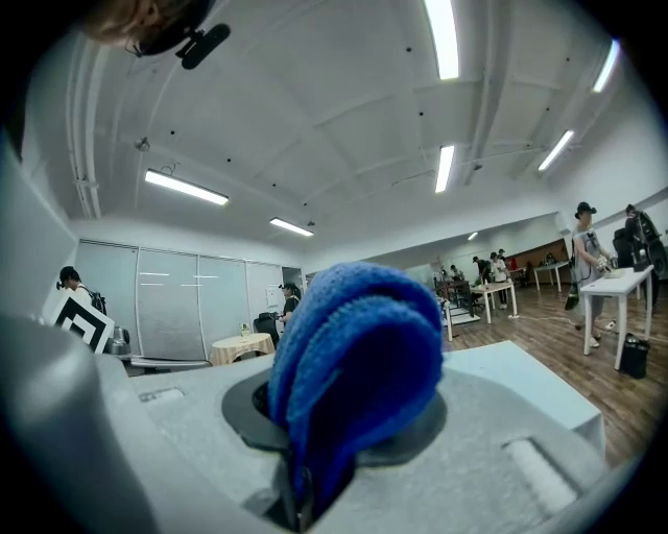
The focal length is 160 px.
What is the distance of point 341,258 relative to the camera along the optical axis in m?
4.856

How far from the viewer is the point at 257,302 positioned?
3411 millimetres

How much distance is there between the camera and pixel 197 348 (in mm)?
2039

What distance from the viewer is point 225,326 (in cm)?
262.7

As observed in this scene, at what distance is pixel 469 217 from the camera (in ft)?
10.533

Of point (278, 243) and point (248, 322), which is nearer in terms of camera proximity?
point (248, 322)

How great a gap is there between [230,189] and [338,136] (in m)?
2.341

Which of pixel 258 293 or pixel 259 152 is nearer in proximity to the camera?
pixel 259 152

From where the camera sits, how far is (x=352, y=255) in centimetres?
469.7

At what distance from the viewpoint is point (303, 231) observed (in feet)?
11.580

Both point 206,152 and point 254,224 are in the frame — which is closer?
point 206,152

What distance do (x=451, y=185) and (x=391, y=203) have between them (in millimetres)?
1728

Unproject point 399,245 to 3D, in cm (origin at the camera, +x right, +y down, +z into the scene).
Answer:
(172.4, -61.7, 405.5)

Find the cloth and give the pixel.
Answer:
[359,343]

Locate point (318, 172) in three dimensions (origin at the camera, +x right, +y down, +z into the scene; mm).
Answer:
(-341, -1967, 2920)

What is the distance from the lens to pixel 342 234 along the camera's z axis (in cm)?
488.0

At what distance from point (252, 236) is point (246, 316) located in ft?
6.551

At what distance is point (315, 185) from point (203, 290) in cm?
319.0
